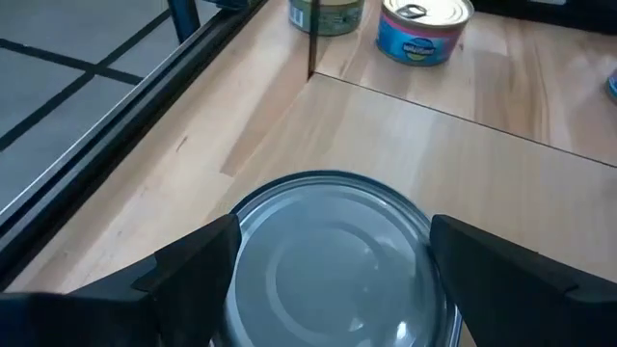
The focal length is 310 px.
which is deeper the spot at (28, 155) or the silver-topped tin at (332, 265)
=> The spot at (28, 155).
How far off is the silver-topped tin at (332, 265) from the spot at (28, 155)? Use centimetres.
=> 168.7 centimetres.
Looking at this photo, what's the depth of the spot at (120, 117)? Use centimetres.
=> 22.3 centimetres.
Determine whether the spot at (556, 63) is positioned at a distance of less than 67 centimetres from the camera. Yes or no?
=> Yes.
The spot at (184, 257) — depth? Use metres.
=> 0.072 metres.
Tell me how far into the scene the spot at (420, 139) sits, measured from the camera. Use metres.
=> 0.235 metres.
